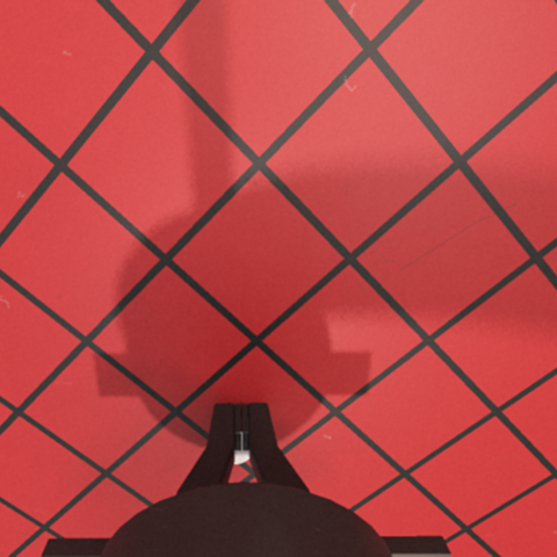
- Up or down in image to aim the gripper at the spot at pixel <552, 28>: up
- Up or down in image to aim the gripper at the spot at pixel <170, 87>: up
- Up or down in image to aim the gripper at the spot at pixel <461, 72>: up
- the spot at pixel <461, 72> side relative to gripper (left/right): right
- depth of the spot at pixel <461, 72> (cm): 13.2
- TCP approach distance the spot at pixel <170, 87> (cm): 0.6
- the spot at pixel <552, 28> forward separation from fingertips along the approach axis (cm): 0.6
